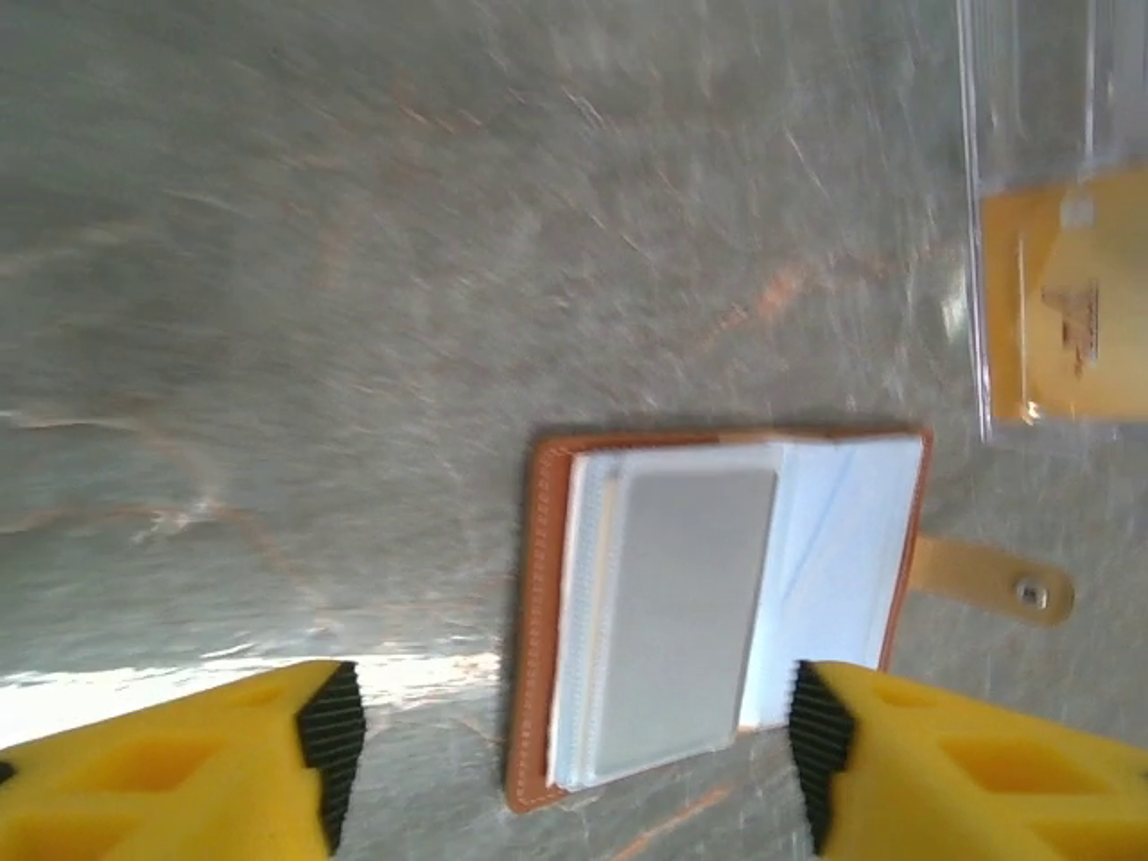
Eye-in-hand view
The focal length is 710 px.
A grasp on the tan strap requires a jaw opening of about 21 mm.
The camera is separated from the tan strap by 248 mm.
